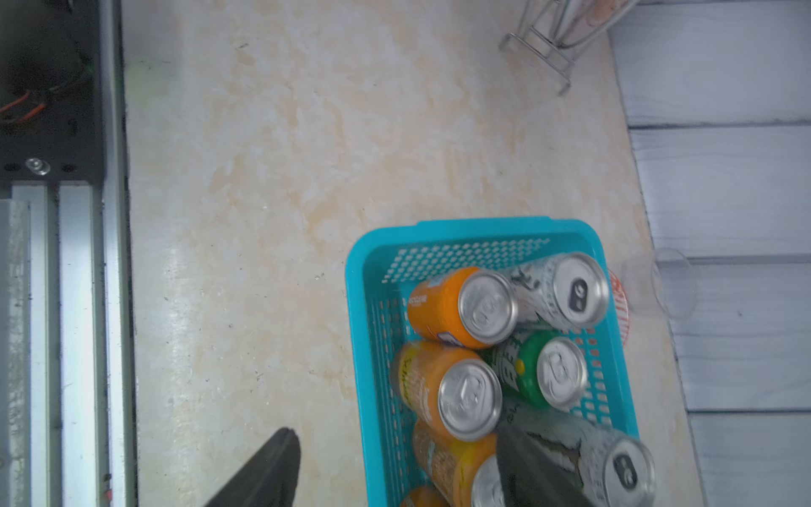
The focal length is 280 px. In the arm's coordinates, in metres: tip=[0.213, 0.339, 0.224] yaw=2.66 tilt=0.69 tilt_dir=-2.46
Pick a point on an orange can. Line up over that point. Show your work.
Orange can: pixel (463, 307)
Spot straight below the gripper: (337, 353)
Offset right in the image: about 0.083 m
Offset up in the image: about 0.042 m
Image right, in the arm's axes = (cos(yaw), sin(yaw)) = (cos(2.66), sin(2.66)) = (-0.886, 0.463)
Image up, in the arm's axes = (-sin(yaw), cos(yaw)) = (-0.463, -0.886)
Move = offset right * image right + offset up * image up = 0.083 * (-0.886, 0.463) + 0.042 * (-0.463, -0.886) = (-0.093, 0.001) m
Target = tip + move = (0.213, 0.339) + (-0.093, 0.001) = (0.120, 0.340) m
Distance to move = sqrt((-0.093)^2 + 0.001^2) = 0.093 m
Already lined up (within 0.02 m)? 0.093 >= 0.02, so no
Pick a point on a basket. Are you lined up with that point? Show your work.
Basket: pixel (398, 256)
Spot straight below the gripper: (337, 353)
Offset right in the image: about 0.040 m
Offset up in the image: about 0.084 m
Image right, in the arm's axes = (cos(yaw), sin(yaw)) = (cos(2.66), sin(2.66)) = (-0.886, 0.463)
Image up, in the arm's axes = (-sin(yaw), cos(yaw)) = (-0.463, -0.886)
Move = offset right * image right + offset up * image up = 0.040 * (-0.886, 0.463) + 0.084 * (-0.463, -0.886) = (-0.074, -0.056) m
Target = tip + move = (0.213, 0.339) + (-0.074, -0.056) = (0.139, 0.283) m
Distance to move = sqrt((-0.074)^2 + (-0.056)^2) = 0.093 m
Lined up (within 0.02 m)? 0.093 >= 0.02, so no
